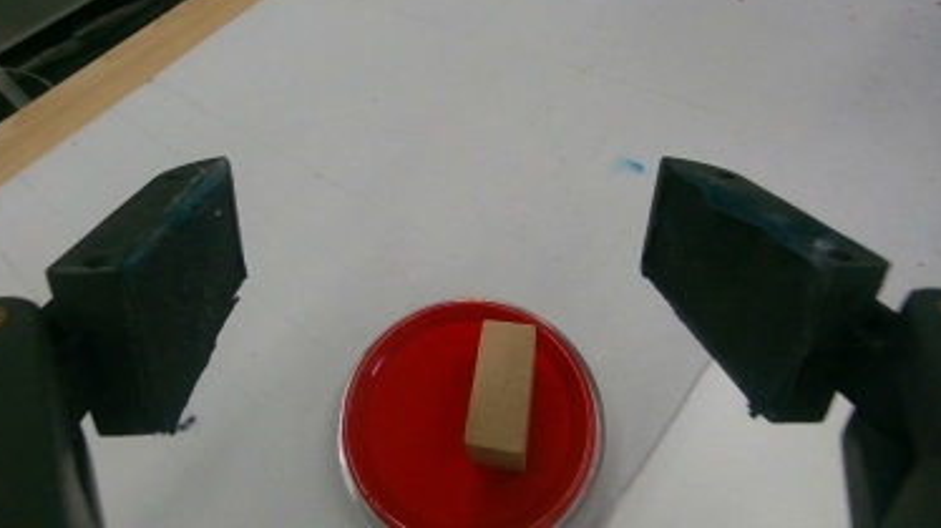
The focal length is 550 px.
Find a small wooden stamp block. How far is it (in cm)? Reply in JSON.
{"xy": [499, 393], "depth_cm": 14.2}
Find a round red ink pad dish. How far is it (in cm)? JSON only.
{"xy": [408, 416], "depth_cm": 16.8}
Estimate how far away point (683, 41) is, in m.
0.27
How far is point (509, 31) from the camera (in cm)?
29.5
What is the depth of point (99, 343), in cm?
7.0
